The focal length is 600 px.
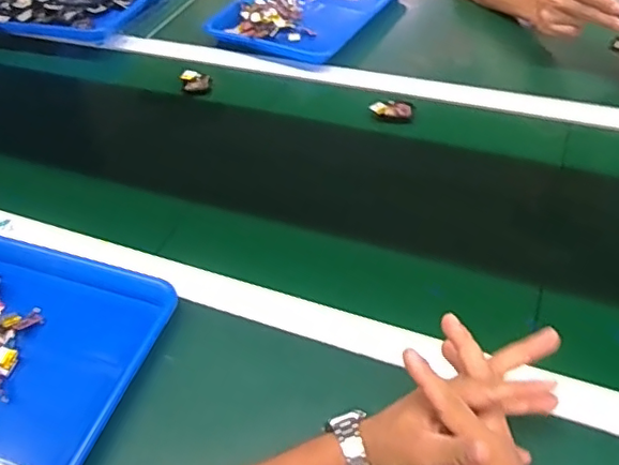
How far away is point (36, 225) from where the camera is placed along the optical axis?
2.326 ft

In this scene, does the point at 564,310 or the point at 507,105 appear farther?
the point at 507,105

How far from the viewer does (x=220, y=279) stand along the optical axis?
26.30 inches

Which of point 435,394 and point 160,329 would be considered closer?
point 435,394

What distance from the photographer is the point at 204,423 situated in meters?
0.578

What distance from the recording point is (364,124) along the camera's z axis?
0.852m

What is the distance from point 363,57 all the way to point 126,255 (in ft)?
1.731

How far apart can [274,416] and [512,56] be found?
706 millimetres

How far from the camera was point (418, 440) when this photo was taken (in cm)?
41.6

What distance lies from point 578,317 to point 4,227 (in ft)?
2.098

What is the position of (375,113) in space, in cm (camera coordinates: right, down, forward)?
(9.0, -16.5, 83.3)

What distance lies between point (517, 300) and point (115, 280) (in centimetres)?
41.1

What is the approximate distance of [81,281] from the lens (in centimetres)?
62.1

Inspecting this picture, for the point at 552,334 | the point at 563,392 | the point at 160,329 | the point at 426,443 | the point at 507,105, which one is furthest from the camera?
the point at 507,105

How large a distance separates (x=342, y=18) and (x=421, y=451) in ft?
2.532

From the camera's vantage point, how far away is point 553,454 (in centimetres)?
53.6

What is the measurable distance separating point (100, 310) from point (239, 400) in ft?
0.557

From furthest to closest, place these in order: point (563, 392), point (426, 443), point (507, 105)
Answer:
point (507, 105) > point (563, 392) > point (426, 443)

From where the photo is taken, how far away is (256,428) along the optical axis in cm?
58.7

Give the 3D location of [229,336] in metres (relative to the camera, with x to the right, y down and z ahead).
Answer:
(-0.081, 0.105, 0.604)

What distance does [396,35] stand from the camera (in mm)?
1048

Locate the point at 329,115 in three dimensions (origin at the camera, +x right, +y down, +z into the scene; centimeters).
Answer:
(2.8, -17.0, 86.7)
